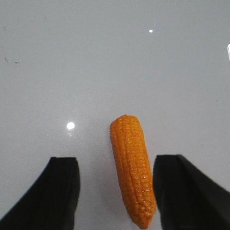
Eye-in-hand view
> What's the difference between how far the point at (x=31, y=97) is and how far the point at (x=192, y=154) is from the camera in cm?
Approximately 5.7cm.
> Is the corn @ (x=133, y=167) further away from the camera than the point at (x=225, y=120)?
No
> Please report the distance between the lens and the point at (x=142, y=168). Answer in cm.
That's 27.7cm.
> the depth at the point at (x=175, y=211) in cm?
Approximately 8.0cm.
